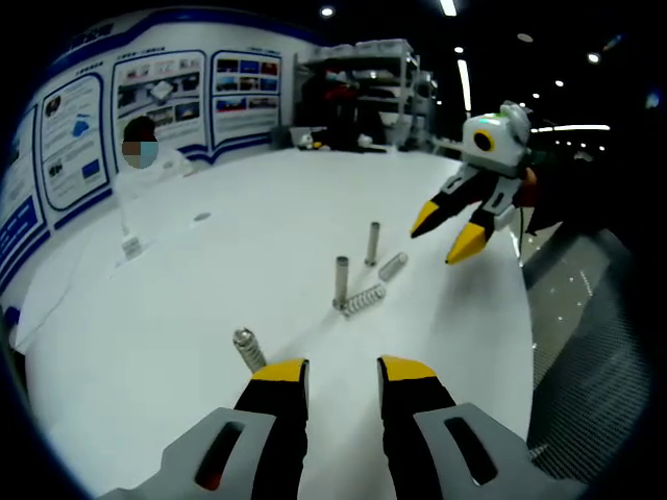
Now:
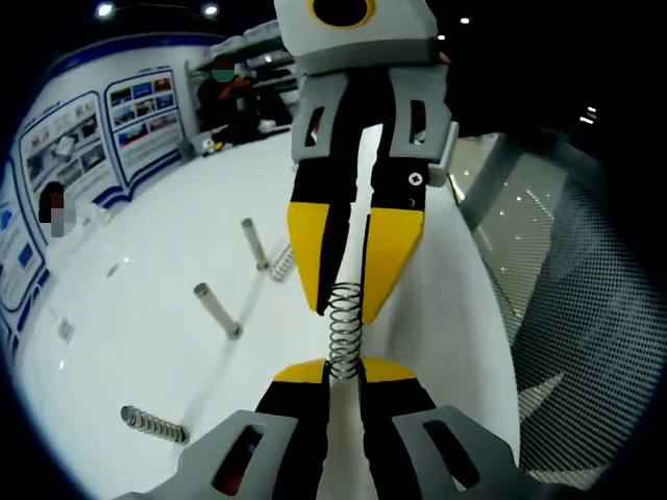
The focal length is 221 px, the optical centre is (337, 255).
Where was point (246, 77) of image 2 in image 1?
[351, 87]
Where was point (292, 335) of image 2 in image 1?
[390, 320]
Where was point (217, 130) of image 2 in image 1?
[316, 129]
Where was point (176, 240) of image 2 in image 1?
[281, 215]
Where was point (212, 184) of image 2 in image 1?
[314, 179]
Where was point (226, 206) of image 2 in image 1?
[333, 204]
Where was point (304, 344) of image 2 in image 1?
[398, 328]
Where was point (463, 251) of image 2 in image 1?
[517, 301]
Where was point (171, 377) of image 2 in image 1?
[266, 323]
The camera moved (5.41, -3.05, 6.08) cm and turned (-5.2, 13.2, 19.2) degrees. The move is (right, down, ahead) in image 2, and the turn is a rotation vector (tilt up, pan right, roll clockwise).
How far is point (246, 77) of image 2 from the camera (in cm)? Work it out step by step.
Match in image 1: (351, 87)
Lens distortion: too large to triangulate
Depth ~ 146.8 cm
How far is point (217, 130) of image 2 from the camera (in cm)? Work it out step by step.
Match in image 1: (316, 129)
Lens distortion: too large to triangulate
Depth ~ 110.7 cm
